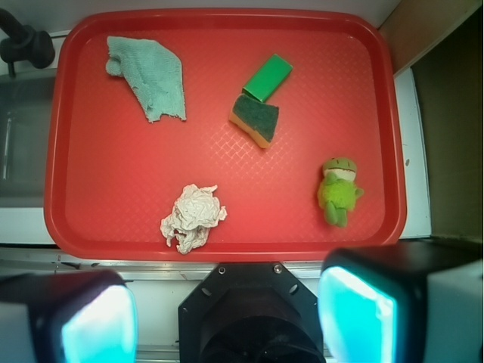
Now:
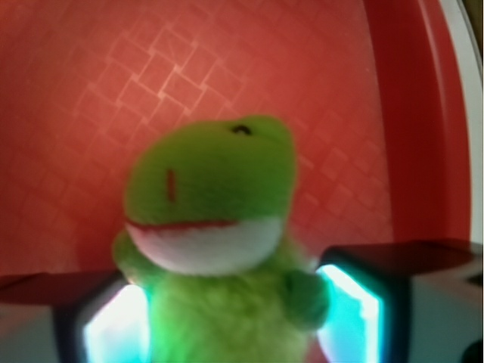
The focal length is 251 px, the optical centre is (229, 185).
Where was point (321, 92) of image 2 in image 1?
[367, 155]
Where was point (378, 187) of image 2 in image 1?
[381, 183]
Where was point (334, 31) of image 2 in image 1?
[372, 141]
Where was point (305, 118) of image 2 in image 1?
[362, 160]
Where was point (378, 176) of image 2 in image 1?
[381, 180]
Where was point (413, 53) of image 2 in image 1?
[391, 148]
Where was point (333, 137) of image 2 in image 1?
[369, 166]
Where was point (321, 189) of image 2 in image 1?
[364, 179]
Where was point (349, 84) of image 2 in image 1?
[374, 154]
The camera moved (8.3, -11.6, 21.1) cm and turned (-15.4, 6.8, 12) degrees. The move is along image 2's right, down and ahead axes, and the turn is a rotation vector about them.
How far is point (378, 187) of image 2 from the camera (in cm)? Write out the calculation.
Match in image 1: (381, 183)
Lens distortion: small
With the camera's turn undone = (381, 183) rotated by (15.4, -6.8, -12) degrees = (339, 87)
Parallax in y = 87 - 187 = -100 px
Pixels from centre = 87 - 185 = -98 px
Depth = (focal length * move down - pixels from centre * move ahead) / parallax = (251 * (-11.6) - (-98) * 21.1) / (-100) = (-2911.6 - (-2067.8)) / (-100) = -843.8 / (-100) = 8.4 cm
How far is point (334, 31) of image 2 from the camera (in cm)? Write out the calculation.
Match in image 1: (372, 141)
Lens distortion: too large to triangulate
Depth by eye: about 7.1 cm
